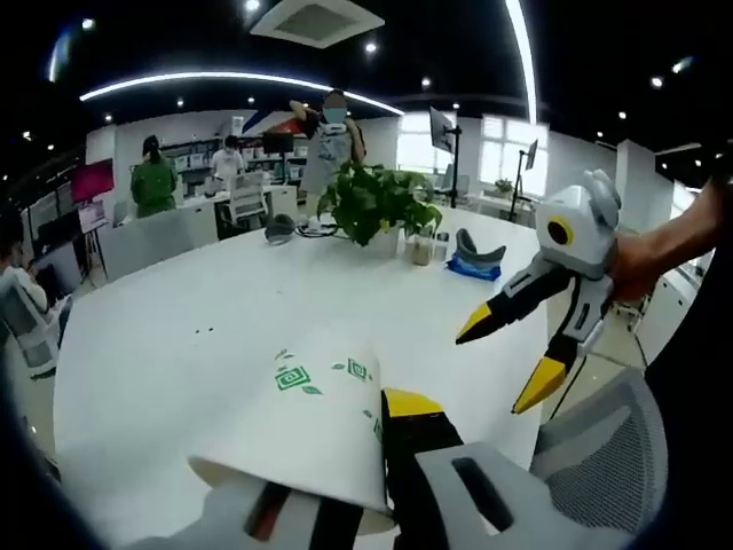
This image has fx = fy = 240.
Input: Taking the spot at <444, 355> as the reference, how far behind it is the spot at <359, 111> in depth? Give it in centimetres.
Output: 509.6
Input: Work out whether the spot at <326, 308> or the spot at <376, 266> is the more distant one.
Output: spot at <376, 266>
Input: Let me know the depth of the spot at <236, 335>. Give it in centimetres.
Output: 42.0
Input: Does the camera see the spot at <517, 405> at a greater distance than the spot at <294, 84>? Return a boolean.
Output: false
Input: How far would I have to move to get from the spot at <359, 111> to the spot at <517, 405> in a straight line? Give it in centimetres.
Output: 706.1
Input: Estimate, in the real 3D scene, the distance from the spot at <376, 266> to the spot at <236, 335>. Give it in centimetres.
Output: 46.6
